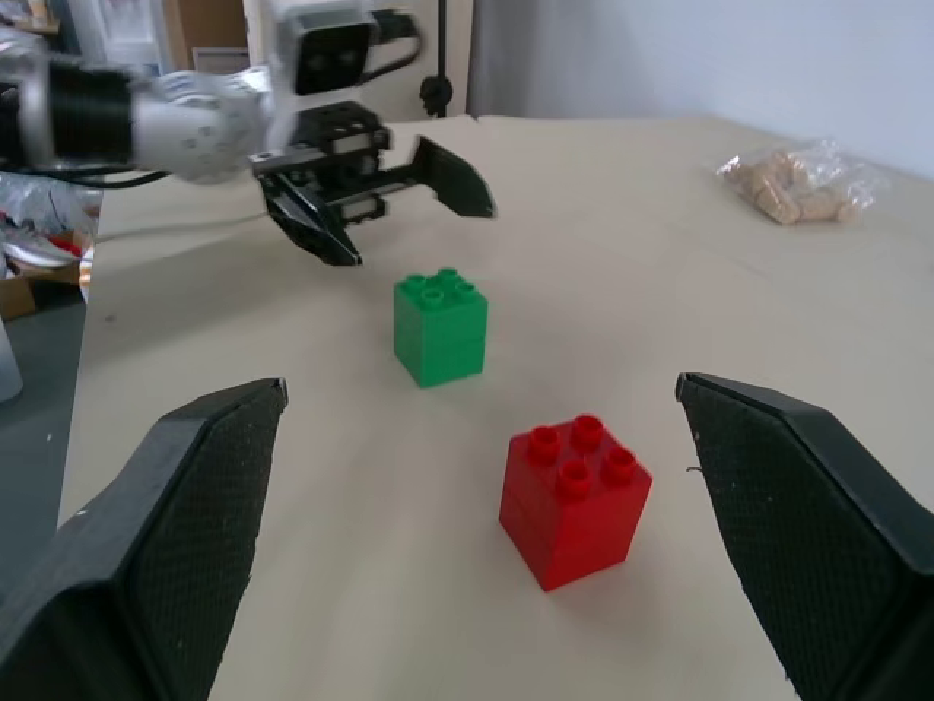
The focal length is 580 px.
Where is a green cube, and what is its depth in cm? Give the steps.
Position in the image: (442, 313)
Endpoints: (441, 270), (441, 383)
Span in pixels = 383 - 270 = 113 px
True span ≈ 5.2 cm
Distance from the camera = focal length * true span / span in pixels = 580 * 5.2 / 113 = 26.7 cm
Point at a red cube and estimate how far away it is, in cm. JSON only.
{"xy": [575, 489], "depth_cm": 15.7}
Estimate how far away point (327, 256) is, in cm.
30.5
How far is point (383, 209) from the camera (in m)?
0.337
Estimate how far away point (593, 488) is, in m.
0.161
